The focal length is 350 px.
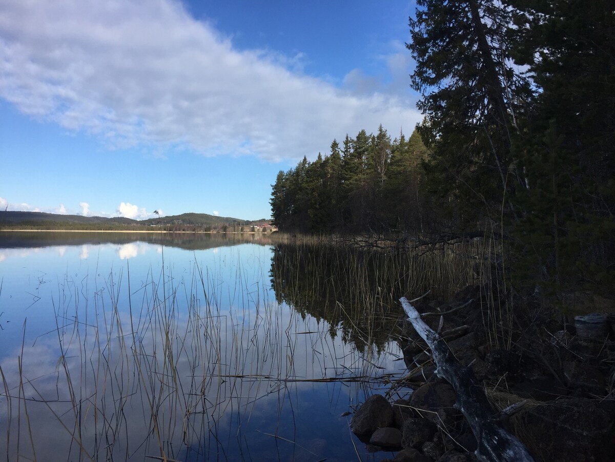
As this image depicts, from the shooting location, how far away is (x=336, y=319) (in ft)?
22.9

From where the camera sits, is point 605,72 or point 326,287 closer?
point 605,72

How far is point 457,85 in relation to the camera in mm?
9336

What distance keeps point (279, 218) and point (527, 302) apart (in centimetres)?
4864

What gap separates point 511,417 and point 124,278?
34.0 ft

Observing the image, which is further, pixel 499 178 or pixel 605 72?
pixel 499 178

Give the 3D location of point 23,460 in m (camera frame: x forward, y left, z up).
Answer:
(2.73, 2.21, -1.79)

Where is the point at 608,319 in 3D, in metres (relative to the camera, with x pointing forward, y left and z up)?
(3.38, -2.91, -0.85)

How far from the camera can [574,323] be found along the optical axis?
3.93 metres

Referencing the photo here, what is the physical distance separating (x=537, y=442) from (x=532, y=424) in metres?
0.11

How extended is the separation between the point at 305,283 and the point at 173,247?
18.4 meters

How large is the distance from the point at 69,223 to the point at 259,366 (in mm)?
88607

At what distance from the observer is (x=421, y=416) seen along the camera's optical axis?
318 centimetres

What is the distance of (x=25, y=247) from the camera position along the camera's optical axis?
21938mm

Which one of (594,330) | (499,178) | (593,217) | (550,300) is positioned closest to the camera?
(593,217)

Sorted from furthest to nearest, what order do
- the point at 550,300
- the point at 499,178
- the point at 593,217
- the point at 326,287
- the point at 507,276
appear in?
the point at 326,287, the point at 499,178, the point at 507,276, the point at 550,300, the point at 593,217

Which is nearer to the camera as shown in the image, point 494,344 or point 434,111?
point 494,344

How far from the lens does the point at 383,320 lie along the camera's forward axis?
676cm

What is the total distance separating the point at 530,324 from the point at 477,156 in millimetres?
6859

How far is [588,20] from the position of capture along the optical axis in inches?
143

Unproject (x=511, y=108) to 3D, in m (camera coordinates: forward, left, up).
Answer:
(5.27, -3.06, 1.84)

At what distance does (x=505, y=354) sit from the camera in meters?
3.40

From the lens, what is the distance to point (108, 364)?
4086mm
